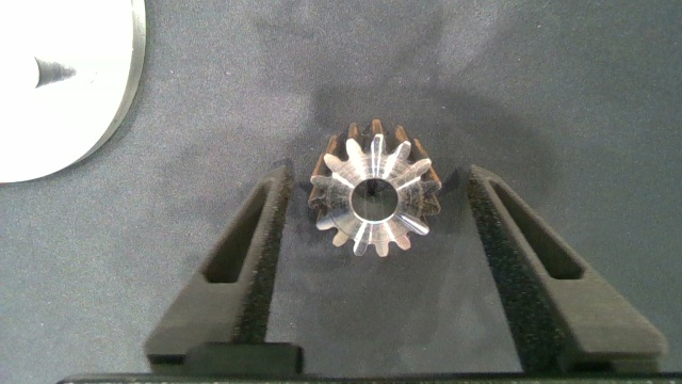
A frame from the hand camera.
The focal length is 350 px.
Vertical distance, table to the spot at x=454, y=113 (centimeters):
0.0
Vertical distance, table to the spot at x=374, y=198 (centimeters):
2.4
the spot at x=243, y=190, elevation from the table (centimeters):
0.0
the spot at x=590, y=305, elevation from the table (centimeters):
6.9
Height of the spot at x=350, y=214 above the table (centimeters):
2.8
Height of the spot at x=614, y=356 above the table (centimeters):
7.9
